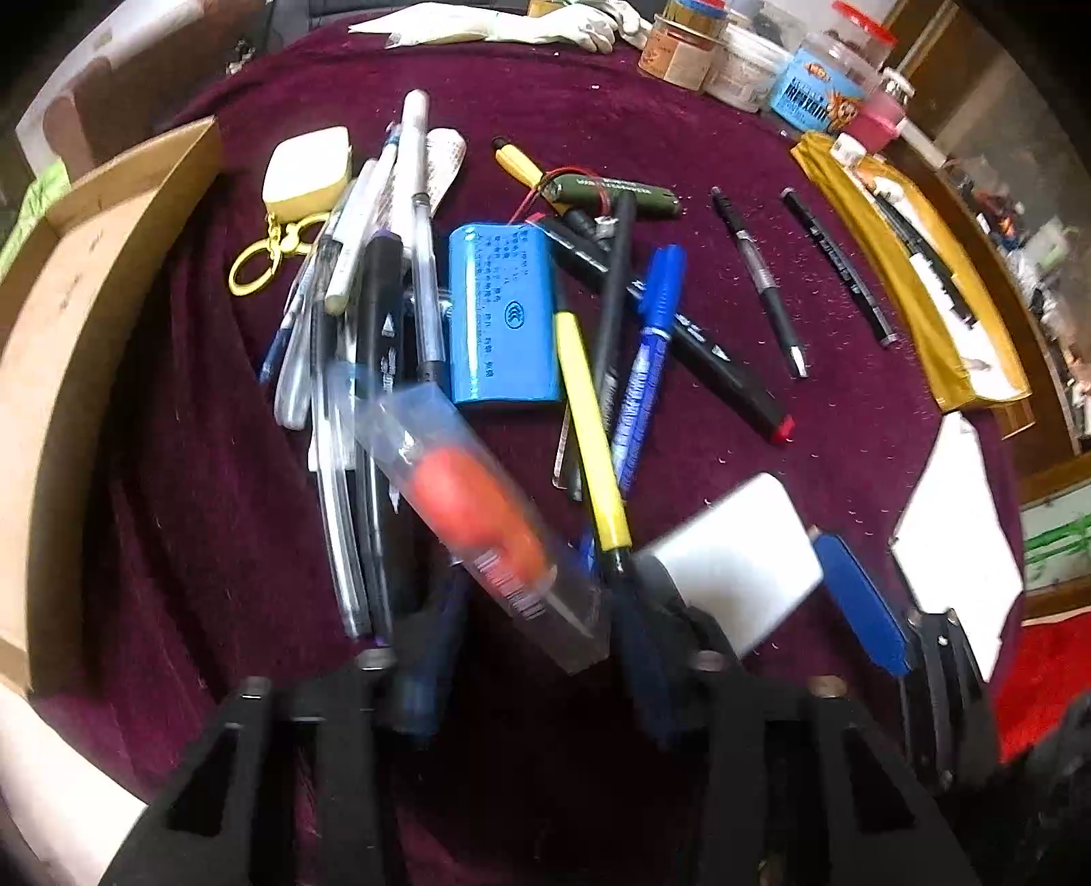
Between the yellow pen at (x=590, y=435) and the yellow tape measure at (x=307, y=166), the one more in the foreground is the yellow pen.
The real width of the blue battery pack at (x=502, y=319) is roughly 3.4 cm.
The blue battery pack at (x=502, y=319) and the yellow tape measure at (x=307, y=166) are 15.2 cm apart.
